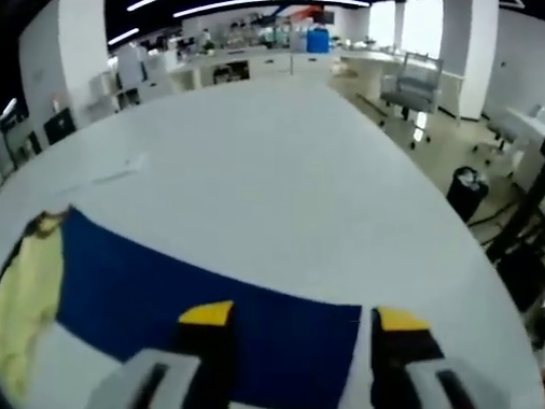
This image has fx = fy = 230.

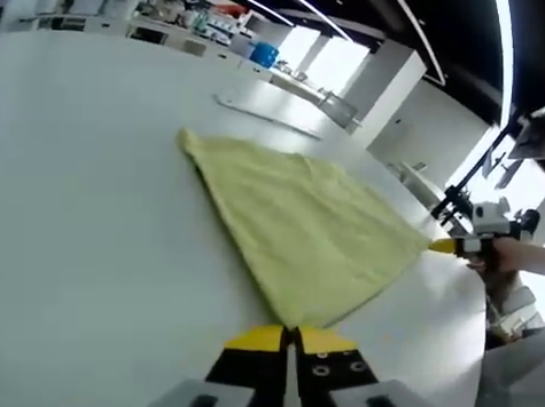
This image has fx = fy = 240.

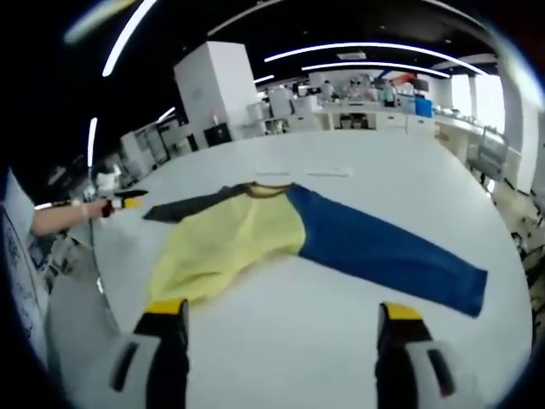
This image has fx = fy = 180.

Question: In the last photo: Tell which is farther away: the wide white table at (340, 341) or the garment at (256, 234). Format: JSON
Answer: {"estimate": "garment"}

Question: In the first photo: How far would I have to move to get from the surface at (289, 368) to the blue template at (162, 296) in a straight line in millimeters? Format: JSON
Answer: {"estimate_mm": 124}

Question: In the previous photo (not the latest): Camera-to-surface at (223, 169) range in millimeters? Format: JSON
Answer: {"estimate_mm": 231}

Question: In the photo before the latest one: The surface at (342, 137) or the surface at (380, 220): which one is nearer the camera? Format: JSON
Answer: {"estimate": "surface at (380, 220)"}

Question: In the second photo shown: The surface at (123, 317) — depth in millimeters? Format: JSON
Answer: {"estimate_mm": 92}

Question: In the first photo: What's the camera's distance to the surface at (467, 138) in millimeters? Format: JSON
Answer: {"estimate_mm": 2082}

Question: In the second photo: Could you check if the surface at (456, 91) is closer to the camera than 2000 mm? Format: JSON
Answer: {"estimate": false}

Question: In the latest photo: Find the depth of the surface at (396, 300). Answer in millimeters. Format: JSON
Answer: {"estimate_mm": 171}

